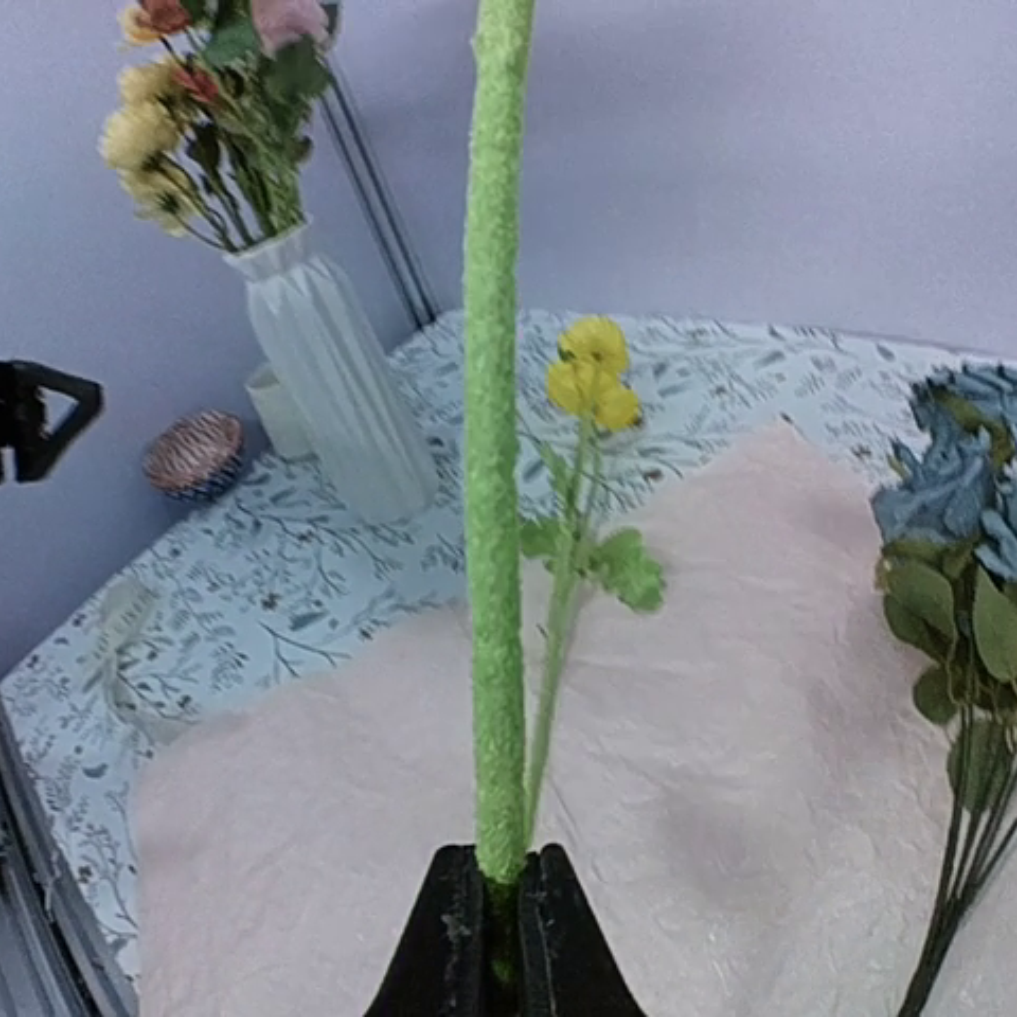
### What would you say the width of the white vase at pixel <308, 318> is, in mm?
About 73 millimeters.

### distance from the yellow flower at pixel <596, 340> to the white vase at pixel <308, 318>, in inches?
About 7.9 inches.

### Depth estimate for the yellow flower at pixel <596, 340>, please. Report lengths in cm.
About 50.1 centimeters.

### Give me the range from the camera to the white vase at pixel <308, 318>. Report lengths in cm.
About 46.5 centimeters.

